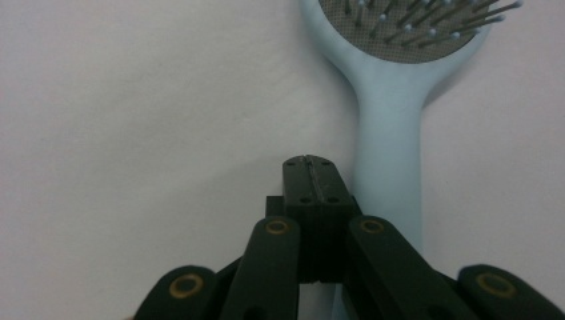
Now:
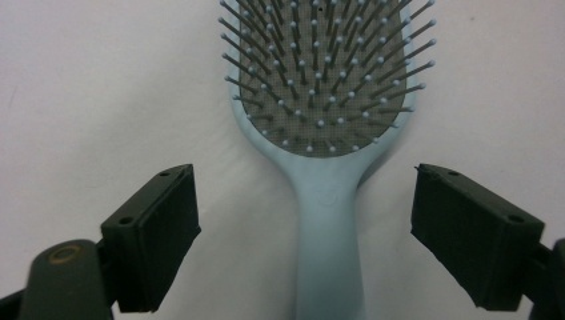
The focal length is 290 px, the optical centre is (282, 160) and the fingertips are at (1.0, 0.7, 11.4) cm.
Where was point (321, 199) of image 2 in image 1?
[392, 104]
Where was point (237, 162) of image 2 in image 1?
[292, 75]
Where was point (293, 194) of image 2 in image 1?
[356, 106]
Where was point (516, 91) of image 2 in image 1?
out of view
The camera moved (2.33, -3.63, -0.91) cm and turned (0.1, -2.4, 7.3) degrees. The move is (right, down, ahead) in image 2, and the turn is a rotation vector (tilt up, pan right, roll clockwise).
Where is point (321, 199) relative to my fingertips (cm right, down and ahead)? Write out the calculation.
Match in image 1: (392, 104)
Lens distortion: small
Without the rotation = (392, 104) rotated by (-0.1, 2.4, -7.3) degrees = (398, 89)
Shift in y = 89 - 199 = -110 px
Pixels from centre = 89 - 160 = -71 px
Depth = (focal length * move down - pixels from centre * move ahead) / shift = (290 * (-3.63) - (-71) * (-0.91)) / (-110) = (-1052.7 - 64.61) / (-110) = -1117.31 / (-110) = 10.2 cm
Right of the camera = (x - centre x) * depth / focal length = (321 - 282) * 10.2 / 290 = 1.4 cm
Down from the camera = (y - centre y) * depth / focal length = (199 - 160) * 10.2 / 290 = 1.4 cm
Offset = (right, down, depth) - fingertips = (1.4, 1.4, 10.2) - (1.0, 0.7, 11.4) = (0.4, 0.7, -1.2) cm
Between the fingers? yes
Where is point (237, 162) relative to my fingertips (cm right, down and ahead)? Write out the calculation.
Match in image 1: (292, 75)
Lens distortion: small
Without the rotation = (292, 75) rotated by (-0.1, 2.4, -7.3) degrees = (293, 74)
Shift in y = 74 - 162 = -88 px
Pixels from centre = 74 - 160 = -86 px
Depth = (focal length * move down - pixels from centre * move ahead) / shift = (290 * (-3.63) - (-86) * (-0.91)) / (-88) = (-1052.7 - 78.26) / (-88) = -1130.96 / (-88) = 12.9 cm
Right of the camera = (x - centre x) * depth / focal length = (237 - 282) * 12.9 / 290 = -2.0 cm
Down from the camera = (y - centre y) * depth / focal length = (162 - 160) * 12.9 / 290 = 0.1 cm
Offset = (right, down, depth) - fingertips = (-2.0, 0.1, 12.9) - (1.0, 0.7, 11.4) = (-3.0, -0.6, 1.5) cm
Between the fingers? no
